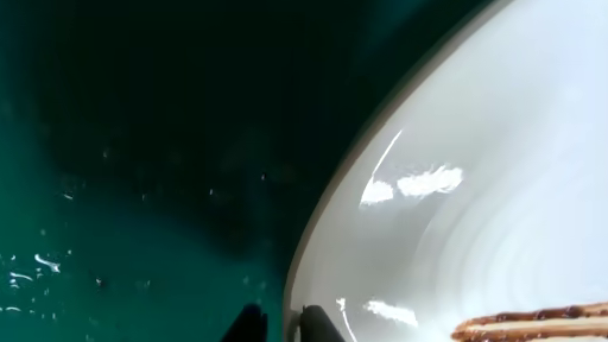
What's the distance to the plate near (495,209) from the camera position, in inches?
4.0 inches.
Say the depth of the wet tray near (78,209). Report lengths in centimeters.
9.6 centimeters.
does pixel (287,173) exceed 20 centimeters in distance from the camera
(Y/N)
N.
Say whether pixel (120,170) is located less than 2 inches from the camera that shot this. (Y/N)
N.
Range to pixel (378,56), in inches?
3.2 inches.
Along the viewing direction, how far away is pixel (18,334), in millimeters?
119 millimeters.
